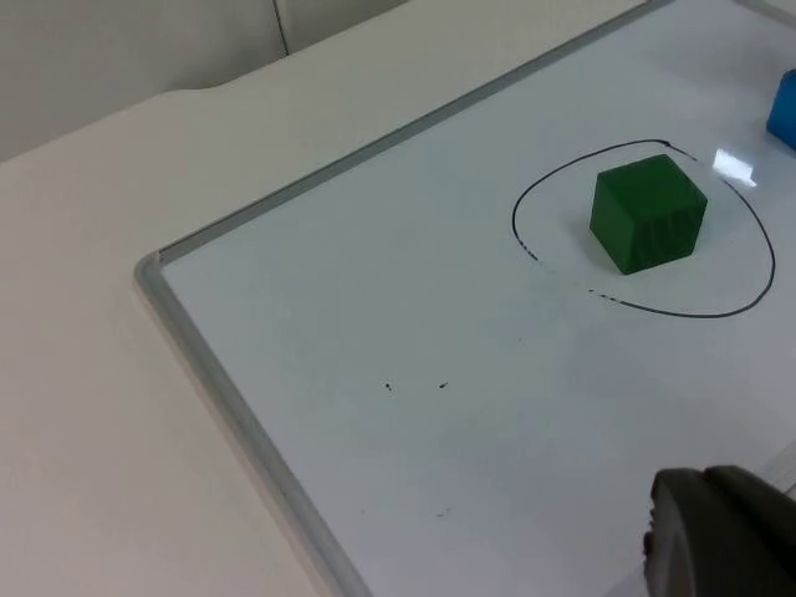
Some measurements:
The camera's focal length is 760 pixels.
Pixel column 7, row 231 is zero centimetres above the tabletop.
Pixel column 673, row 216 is five centimetres above the tabletop.
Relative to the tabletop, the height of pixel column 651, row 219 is five centimetres.
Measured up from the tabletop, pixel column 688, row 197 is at five centimetres.
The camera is thirty-eight centimetres above the tabletop.
